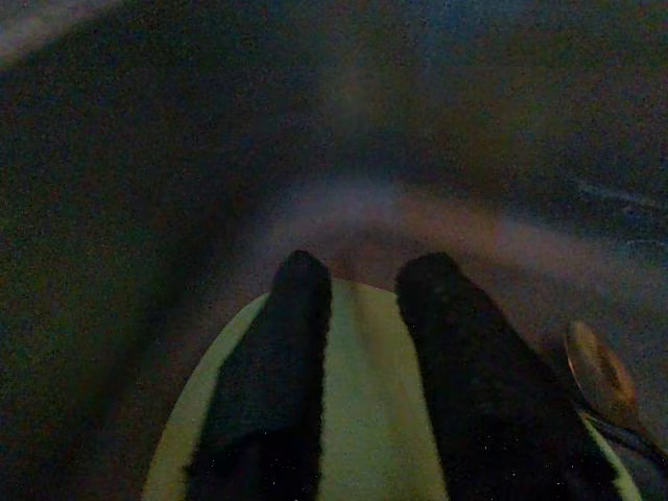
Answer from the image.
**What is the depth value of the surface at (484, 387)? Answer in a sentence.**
Seen from the camera, the surface at (484, 387) lies at a depth of 60 mm.

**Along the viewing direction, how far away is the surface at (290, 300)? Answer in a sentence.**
Looking through the camera, the surface at (290, 300) is about 78 mm away.

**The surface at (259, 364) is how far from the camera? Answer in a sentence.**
The surface at (259, 364) lies at roughly 63 mm from the camera.

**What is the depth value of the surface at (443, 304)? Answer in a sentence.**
From the look of it, the surface at (443, 304) is 77 mm from the camera.

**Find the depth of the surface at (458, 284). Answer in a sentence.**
From the look of it, the surface at (458, 284) is 81 mm from the camera.

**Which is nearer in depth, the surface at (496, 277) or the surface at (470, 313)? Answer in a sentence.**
Checking the surface at (496, 277) against the surface at (470, 313), the one with less depth is the surface at (470, 313).

